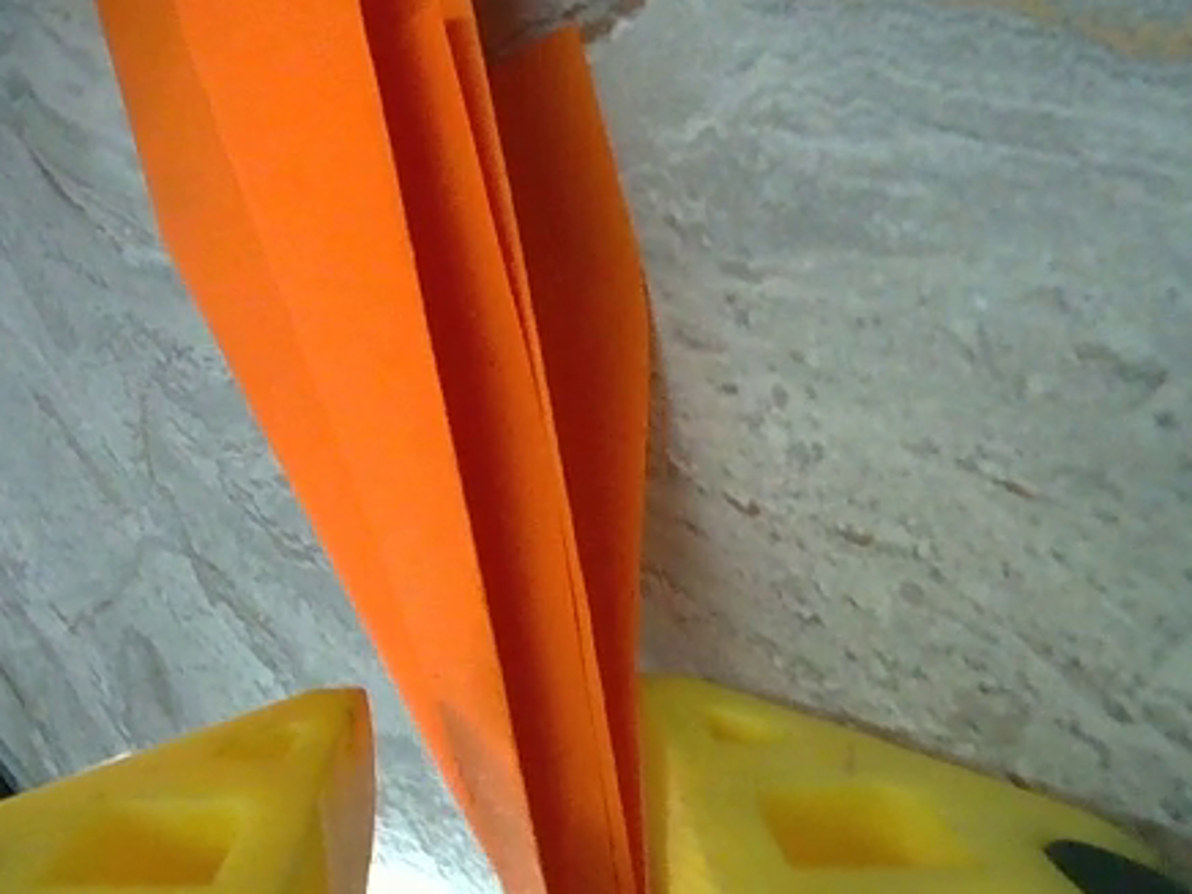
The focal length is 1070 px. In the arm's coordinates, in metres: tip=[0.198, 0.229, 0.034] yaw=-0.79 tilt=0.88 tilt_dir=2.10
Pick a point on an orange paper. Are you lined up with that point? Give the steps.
Orange paper: at (397, 233)
Where the gripper would land if it went straight down: (513, 727)
Error right in the picture ≈ -0.017 m
Error up in the picture ≈ 0.042 m
Picture right, in the arm's axes = (cos(yaw), sin(yaw)) = (cos(-0.79), sin(-0.79)) = (0.704, -0.710)
Picture up, in the arm's axes = (-sin(yaw), cos(yaw)) = (0.710, 0.704)
Move = error right · picture right + error up · picture up = -0.017 · (0.704, -0.710) + 0.042 · (0.710, 0.704) = (0.018, 0.042) m
Target = tip + move = (0.198, 0.229) + (0.018, 0.042) = (0.216, 0.271) m
Length of the move = √(0.018² + 0.042²) = 0.046 m
Lined up (within 0.02 m)? 0.046 ≥ 0.02, so no
